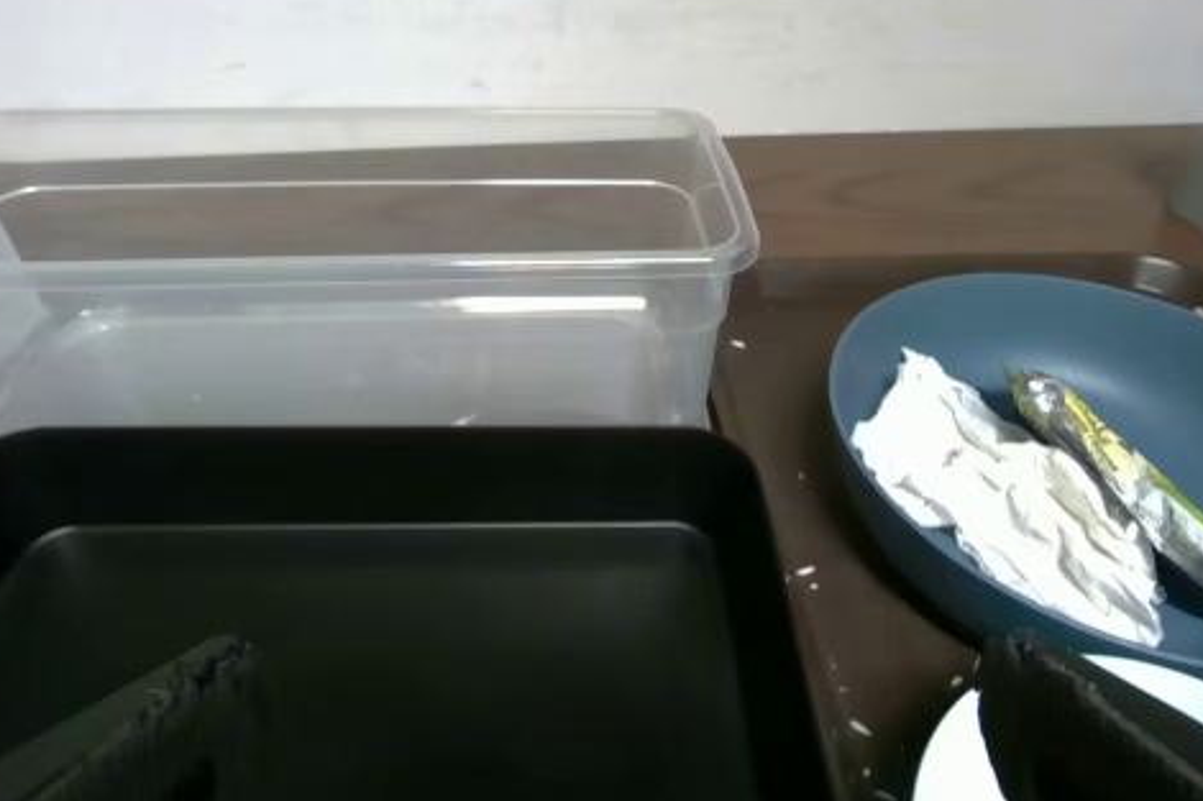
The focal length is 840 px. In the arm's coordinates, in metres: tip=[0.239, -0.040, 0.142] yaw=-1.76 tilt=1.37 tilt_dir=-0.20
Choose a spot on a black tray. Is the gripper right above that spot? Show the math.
Black tray: pixel (497, 589)
Spot straight below the gripper: below the picture
Offset right in the picture ≈ -0.035 m
Offset up in the picture ≈ 0.128 m
Picture right, in the arm's axes = (cos(yaw), sin(yaw)) = (cos(-1.76), sin(-1.76)) = (-0.188, -0.982)
Picture up, in the arm's axes = (-sin(yaw), cos(yaw)) = (0.982, -0.188)
Move = offset right × picture right + offset up × picture up = -0.035 × (-0.188, -0.982) + 0.128 × (0.982, -0.188) = (0.132, 0.010) m
Target = tip + move = (0.239, -0.040) + (0.132, 0.010) = (0.371, -0.030) m
Distance to move = √(0.132² + 0.010²) = 0.132 m
Lined up (within 0.02 m)? 0.132 ≥ 0.02, so no
